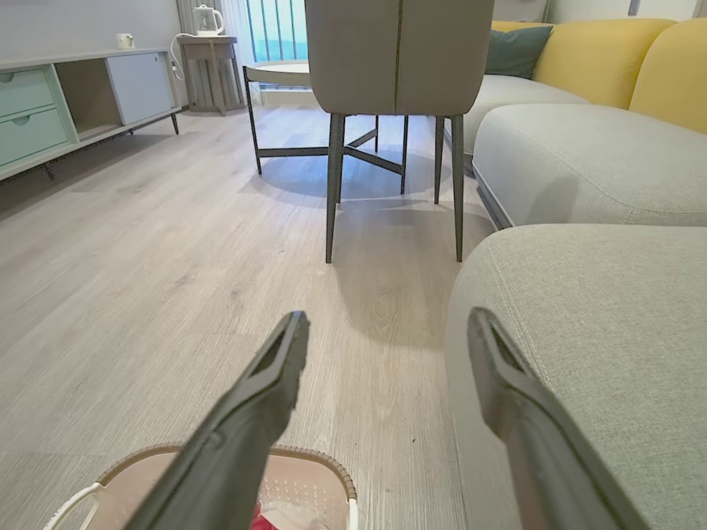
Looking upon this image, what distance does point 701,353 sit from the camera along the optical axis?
0.937 feet

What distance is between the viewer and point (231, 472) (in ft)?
0.22

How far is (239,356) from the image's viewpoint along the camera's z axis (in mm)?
817

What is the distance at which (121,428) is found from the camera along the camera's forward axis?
690mm

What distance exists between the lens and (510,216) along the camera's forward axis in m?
1.07

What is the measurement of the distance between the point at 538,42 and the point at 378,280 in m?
2.15

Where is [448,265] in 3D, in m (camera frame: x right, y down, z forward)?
(0.264, 0.001, 1.072)

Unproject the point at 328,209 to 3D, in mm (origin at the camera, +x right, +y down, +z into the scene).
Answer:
(-67, -155, 1091)

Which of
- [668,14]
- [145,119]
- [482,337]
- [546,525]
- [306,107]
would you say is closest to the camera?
[546,525]

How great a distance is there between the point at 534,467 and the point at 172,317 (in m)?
1.00

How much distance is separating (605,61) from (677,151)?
3.791ft

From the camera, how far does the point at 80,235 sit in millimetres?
1359

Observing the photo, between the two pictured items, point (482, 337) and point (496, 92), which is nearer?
point (482, 337)

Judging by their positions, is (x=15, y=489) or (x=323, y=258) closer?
(x=15, y=489)

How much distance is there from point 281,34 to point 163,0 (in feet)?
3.02

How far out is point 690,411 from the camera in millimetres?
251

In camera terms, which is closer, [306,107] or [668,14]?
[668,14]

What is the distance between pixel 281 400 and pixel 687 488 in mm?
275

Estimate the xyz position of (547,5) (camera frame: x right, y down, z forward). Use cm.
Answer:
(163.2, -218.8, 308.9)

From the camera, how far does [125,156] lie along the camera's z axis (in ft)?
7.18

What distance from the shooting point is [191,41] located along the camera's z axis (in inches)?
114.58

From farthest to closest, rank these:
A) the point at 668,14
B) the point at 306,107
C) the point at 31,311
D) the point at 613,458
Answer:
the point at 306,107 → the point at 668,14 → the point at 31,311 → the point at 613,458

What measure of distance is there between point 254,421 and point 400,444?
1.993 ft
